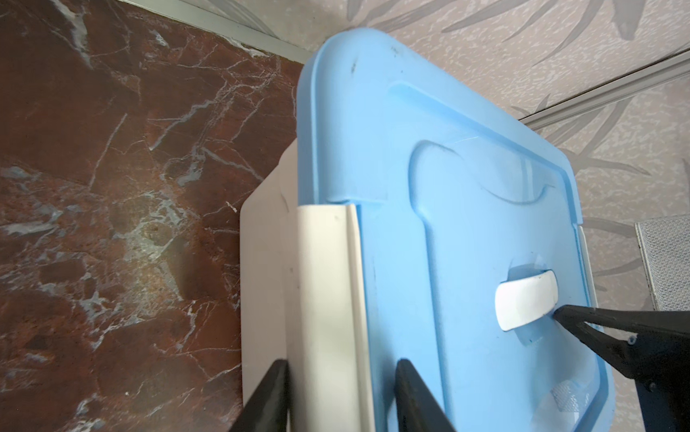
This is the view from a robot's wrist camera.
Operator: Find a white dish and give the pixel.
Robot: I don't see the white dish anywhere in the frame.
Operator: How do the white side latch at (x=326, y=299) and the point at (x=650, y=126) compare, which is closer to the camera?
Robot: Going with the white side latch at (x=326, y=299).
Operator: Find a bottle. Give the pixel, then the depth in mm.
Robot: No bottle in view, so I can't say.
